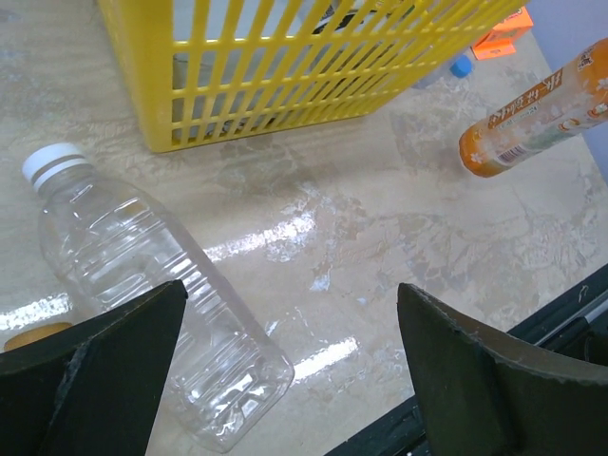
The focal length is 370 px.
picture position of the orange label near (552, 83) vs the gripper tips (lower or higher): higher
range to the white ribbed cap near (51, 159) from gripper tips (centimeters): 20.6
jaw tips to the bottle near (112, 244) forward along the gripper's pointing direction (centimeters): 6.9
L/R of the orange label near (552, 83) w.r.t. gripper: right
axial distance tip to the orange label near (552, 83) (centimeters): 24.0
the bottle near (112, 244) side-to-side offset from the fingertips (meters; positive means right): -0.117
